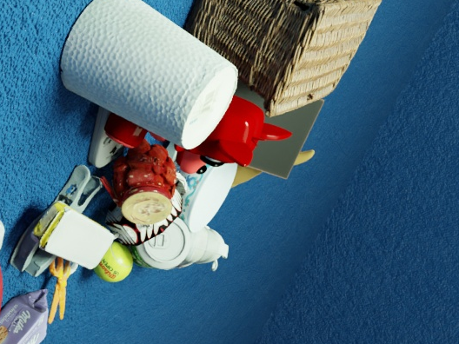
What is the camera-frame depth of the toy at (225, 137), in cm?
100.0
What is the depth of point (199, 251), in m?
1.38
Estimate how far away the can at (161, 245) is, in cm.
129.3
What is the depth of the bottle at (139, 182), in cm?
111.0
